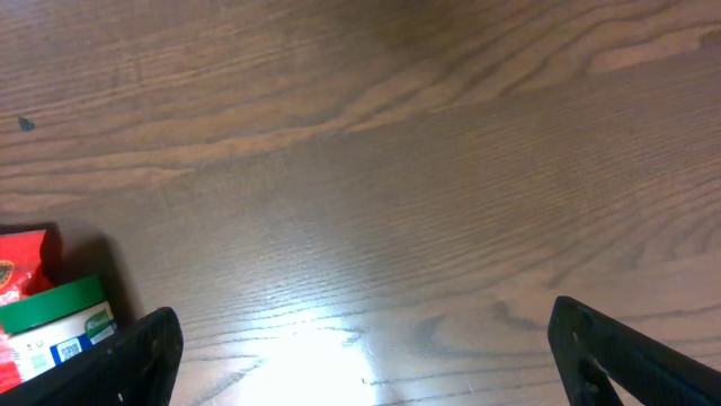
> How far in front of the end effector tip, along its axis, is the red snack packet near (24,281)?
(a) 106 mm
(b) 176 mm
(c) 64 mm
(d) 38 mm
b
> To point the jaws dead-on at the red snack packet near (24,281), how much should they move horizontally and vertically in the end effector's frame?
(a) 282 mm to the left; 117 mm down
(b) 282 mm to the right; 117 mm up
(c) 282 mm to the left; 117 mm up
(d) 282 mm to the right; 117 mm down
a
